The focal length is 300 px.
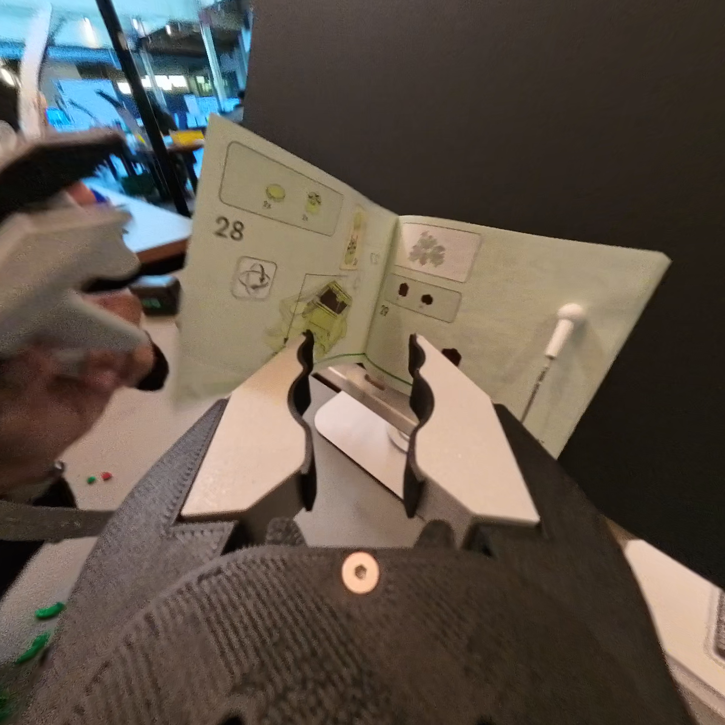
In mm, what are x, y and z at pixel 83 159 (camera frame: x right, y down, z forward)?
(-97, -71, 106)

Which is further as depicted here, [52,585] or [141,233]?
[141,233]

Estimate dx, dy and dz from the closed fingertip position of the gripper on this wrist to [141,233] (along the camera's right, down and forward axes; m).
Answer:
(-0.574, -0.321, 0.639)

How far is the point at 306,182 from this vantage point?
12.8 cm

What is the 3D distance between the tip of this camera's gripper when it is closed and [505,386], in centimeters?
8.2

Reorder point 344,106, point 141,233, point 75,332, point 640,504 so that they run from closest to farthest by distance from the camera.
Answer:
point 75,332 → point 640,504 → point 344,106 → point 141,233

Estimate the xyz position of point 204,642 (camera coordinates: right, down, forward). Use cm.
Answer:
(-2.2, 3.9, 4.3)

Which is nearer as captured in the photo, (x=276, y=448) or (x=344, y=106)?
(x=276, y=448)

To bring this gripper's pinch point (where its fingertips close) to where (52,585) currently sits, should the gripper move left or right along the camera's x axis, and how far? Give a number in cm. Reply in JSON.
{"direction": "left", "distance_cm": 25.6}

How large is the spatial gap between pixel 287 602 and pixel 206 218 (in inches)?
4.53

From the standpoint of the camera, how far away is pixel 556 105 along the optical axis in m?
0.131

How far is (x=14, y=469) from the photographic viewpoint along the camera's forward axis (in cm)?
15.2

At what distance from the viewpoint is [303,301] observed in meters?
0.152

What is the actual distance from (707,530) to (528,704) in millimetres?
144

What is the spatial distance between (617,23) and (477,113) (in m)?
0.054

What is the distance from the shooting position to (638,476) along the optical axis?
132 millimetres

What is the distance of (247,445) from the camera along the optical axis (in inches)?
3.03

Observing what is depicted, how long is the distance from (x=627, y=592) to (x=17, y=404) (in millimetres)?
217

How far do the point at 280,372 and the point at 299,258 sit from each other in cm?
6.4

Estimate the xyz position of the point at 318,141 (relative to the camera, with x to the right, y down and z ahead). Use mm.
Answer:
(-33, -164, 225)

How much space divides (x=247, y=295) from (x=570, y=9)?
176mm

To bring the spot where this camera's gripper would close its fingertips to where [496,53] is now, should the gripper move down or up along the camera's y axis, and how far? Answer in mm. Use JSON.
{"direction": "up", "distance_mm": 131}

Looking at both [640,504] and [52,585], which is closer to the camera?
[640,504]

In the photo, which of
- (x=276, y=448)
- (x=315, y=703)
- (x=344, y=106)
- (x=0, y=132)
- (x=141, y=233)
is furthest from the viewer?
(x=0, y=132)

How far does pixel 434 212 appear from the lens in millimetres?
175

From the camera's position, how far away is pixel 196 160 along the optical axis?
3959mm

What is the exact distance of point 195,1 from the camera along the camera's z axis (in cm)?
446.1
